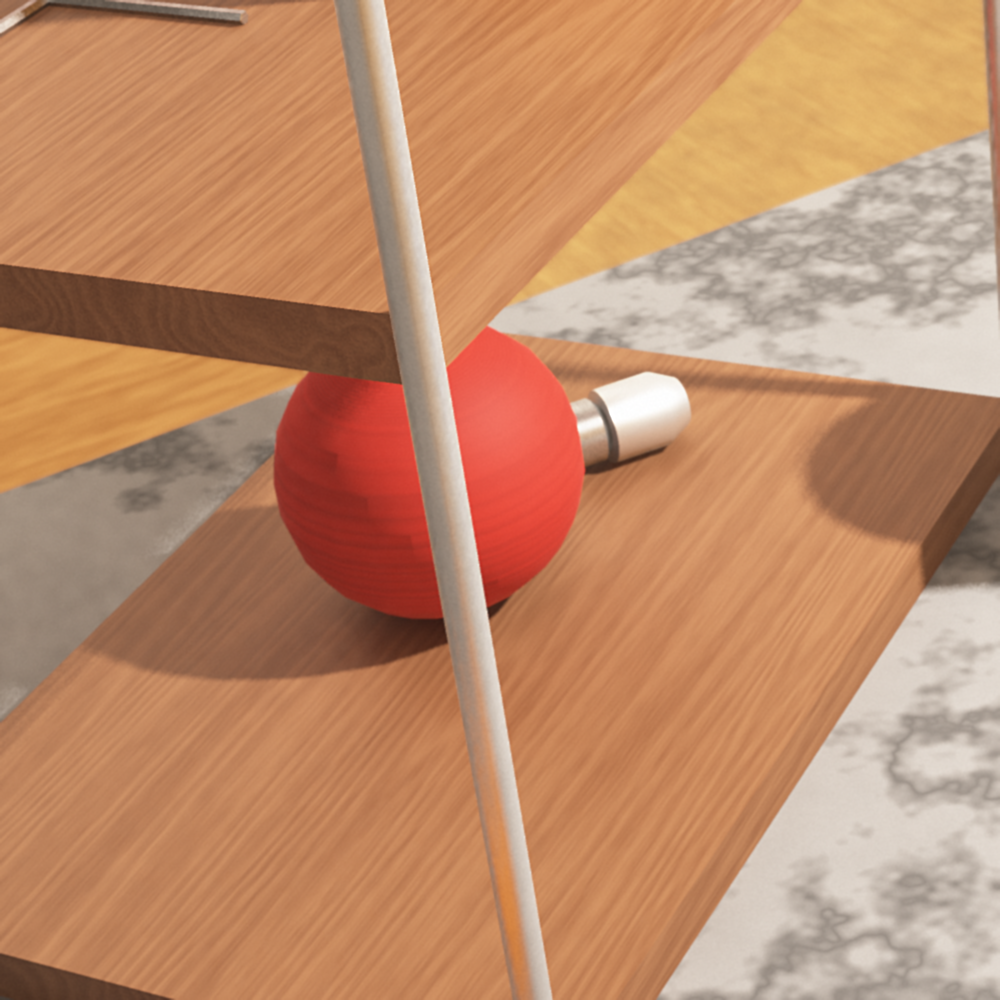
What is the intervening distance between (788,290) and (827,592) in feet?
0.648

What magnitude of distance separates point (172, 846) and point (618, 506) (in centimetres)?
17.4

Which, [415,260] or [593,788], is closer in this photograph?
[415,260]

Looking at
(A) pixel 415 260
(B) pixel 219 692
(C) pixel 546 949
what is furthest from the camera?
(B) pixel 219 692

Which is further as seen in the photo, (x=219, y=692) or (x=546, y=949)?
(x=219, y=692)

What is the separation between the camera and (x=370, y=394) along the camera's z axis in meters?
0.731

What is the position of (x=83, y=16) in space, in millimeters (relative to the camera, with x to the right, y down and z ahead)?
(-95, -110, 658)

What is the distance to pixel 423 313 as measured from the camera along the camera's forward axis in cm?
50.7

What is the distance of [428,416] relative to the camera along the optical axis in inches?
20.36

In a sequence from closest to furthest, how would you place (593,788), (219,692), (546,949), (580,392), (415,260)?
(415,260) → (546,949) → (593,788) → (219,692) → (580,392)

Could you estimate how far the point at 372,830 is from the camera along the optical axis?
2.284ft

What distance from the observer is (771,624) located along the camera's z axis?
2.450 ft

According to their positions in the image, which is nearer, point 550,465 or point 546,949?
point 546,949

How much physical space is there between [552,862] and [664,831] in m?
0.028

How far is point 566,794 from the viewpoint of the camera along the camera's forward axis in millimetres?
698

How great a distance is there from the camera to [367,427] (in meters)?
0.727

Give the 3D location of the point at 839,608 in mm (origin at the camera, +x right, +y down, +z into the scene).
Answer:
(88, 28, 749)

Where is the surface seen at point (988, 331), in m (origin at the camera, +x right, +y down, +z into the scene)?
(0.151, -0.052, 0.890)

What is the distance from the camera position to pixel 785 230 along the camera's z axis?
0.966 m

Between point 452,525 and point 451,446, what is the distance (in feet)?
0.053

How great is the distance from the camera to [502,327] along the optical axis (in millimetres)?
936

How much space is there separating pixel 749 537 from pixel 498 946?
172mm

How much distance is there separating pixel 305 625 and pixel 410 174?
0.976 feet
